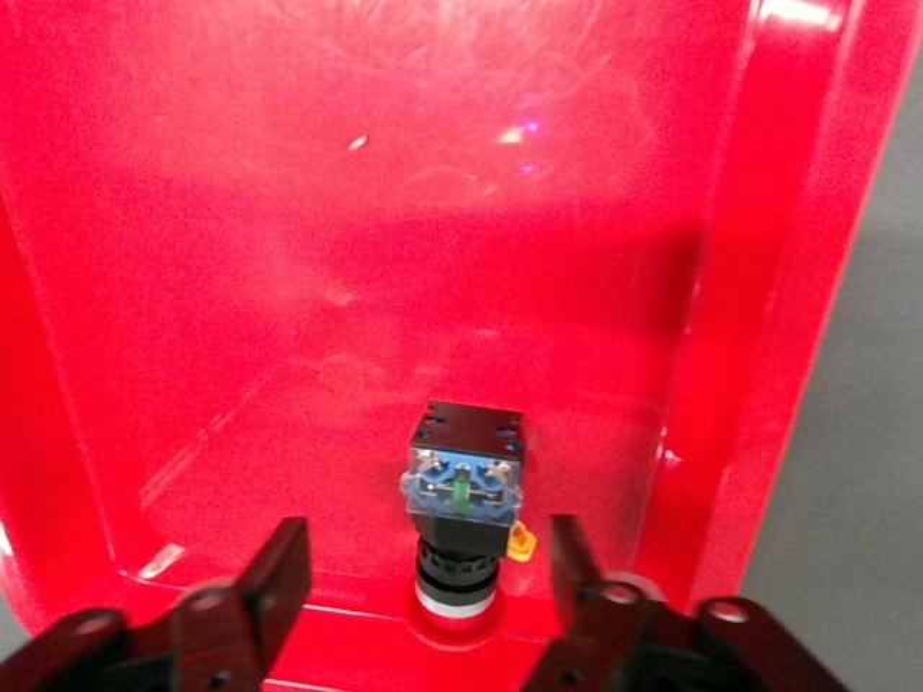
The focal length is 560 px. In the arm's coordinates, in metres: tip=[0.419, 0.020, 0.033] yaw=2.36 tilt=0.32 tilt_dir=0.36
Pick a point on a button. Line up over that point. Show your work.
Button: pixel (465, 498)
Where the gripper would land: (434, 551)
Error right in the image ~ 0.010 m
Error up in the image ~ 0.020 m
Image right, in the arm's axes = (cos(yaw), sin(yaw)) = (cos(2.36), sin(2.36)) = (-0.710, 0.704)
Image up, in the arm's axes = (-sin(yaw), cos(yaw)) = (-0.704, -0.710)
Move = error right * image right + error up * image up = 0.010 * (-0.710, 0.704) + 0.020 * (-0.704, -0.710) = (-0.021, -0.007) m
Target = tip + move = (0.419, 0.020) + (-0.021, -0.007) = (0.398, 0.013) m
Length of the move = sqrt((-0.021)**2 + (-0.007)**2) = 0.022 m
Lined up already (within 0.02 m)? 0.022 >= 0.02, so no
